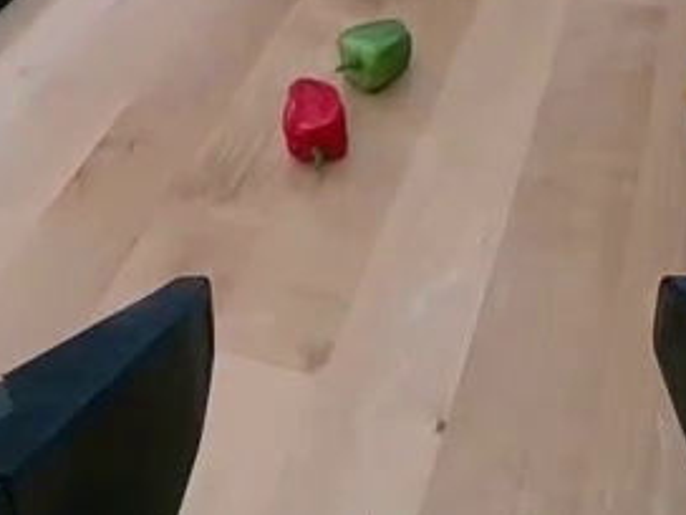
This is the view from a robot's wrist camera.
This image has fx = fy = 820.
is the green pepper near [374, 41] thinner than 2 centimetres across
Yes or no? no
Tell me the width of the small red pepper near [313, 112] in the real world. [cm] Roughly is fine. 3
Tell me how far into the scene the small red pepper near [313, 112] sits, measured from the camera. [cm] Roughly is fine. 35
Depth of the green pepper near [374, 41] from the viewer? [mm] 381
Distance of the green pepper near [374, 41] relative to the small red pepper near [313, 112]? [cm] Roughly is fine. 5
